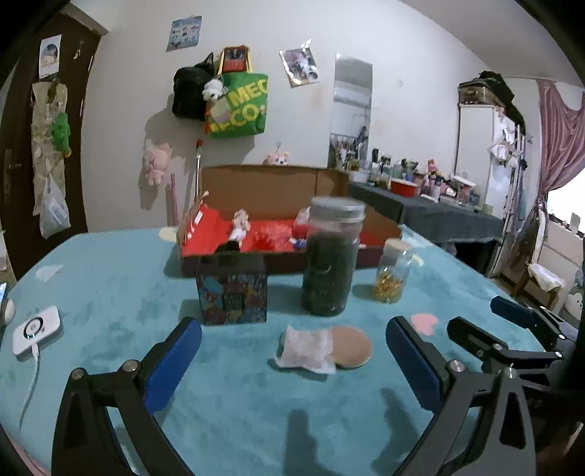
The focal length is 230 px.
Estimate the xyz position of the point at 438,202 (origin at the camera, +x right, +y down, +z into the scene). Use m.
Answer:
(0.875, -0.310, 1.119)

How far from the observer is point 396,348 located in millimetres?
93

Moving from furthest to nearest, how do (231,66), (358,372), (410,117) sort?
(410,117) > (231,66) > (358,372)

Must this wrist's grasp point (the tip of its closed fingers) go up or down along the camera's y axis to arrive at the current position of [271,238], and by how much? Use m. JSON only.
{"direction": "up", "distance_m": 0.057}

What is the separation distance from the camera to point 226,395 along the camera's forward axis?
0.146 m

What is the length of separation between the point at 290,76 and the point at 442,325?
57.50 inches

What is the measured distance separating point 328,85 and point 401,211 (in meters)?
0.978

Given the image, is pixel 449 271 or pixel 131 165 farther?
pixel 131 165

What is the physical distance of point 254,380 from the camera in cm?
16.4

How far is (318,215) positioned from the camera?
0.689 feet

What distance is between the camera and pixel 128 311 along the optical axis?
21.1cm

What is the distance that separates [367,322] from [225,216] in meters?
0.409

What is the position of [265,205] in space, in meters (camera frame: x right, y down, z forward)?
(-0.065, -0.119, 0.533)

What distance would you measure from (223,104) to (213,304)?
3.650 ft

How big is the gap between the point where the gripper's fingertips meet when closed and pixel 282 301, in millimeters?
142

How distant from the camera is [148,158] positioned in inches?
40.56

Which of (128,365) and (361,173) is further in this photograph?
(361,173)

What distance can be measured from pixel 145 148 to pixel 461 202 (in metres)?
2.026

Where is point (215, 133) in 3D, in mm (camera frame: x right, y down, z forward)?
(-410, -637, 1011)

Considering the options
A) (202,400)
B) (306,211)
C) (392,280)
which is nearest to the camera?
(202,400)

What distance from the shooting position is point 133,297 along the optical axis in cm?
23.5

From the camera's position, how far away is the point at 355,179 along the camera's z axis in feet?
4.488

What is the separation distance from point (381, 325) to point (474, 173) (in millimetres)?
1997

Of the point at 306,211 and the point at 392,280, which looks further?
the point at 306,211

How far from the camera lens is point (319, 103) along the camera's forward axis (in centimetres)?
118.0

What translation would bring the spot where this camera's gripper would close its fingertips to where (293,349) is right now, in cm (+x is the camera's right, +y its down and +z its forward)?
(0.0, 4.8, 5.4)

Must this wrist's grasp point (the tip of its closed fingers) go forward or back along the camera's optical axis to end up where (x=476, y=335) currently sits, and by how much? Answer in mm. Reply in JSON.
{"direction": "back", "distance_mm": 29}
